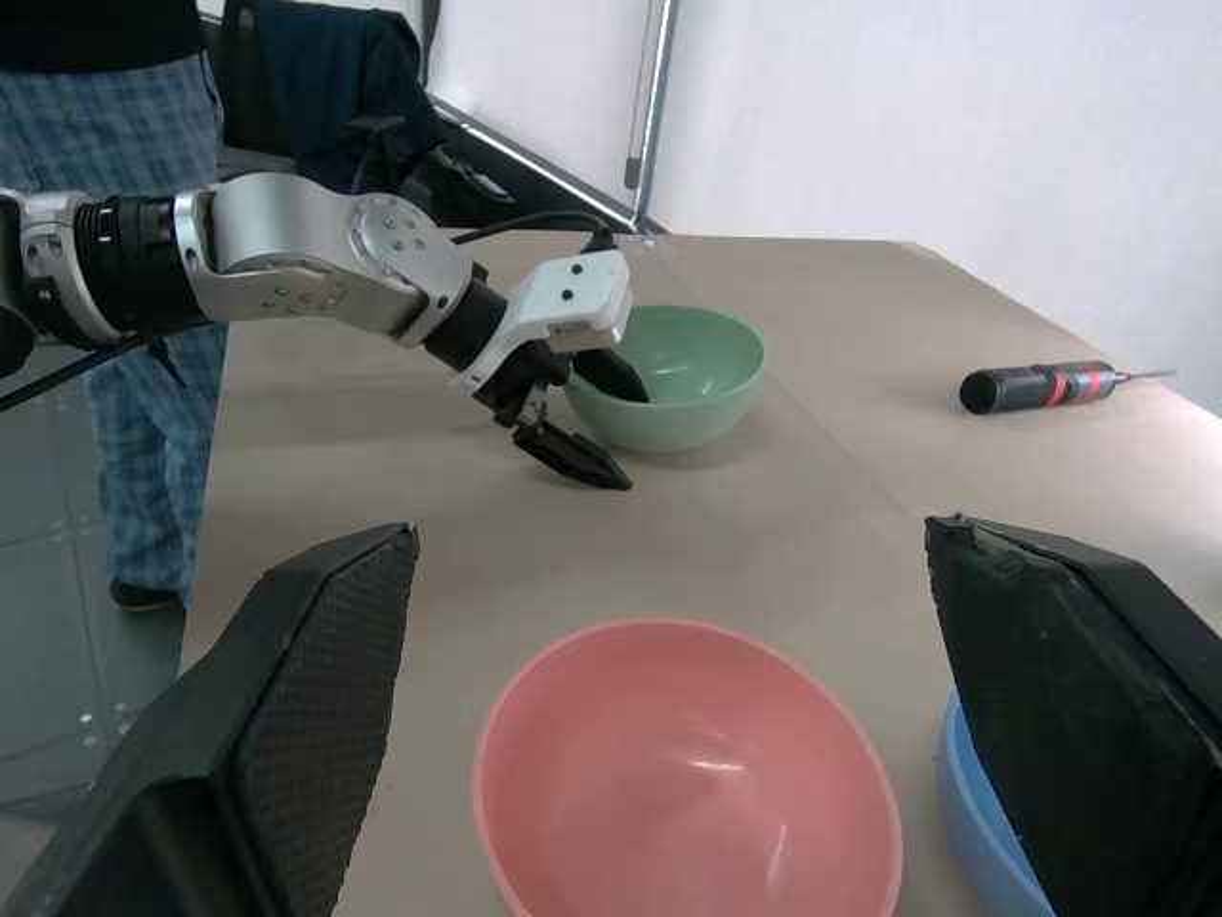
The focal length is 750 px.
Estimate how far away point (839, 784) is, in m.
0.272
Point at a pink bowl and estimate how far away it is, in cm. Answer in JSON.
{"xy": [669, 772], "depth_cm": 28.8}
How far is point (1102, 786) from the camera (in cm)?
6.6
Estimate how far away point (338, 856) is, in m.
0.074
